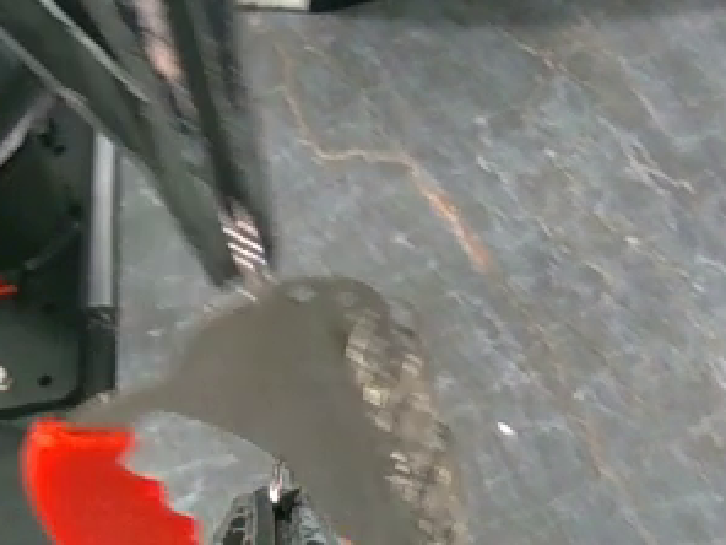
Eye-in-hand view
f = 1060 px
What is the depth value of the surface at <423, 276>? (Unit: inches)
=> Looks like 18.5 in.
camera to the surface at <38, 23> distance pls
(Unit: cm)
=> Roughly 20.6 cm from the viewpoint.
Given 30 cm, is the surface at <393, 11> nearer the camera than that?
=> no
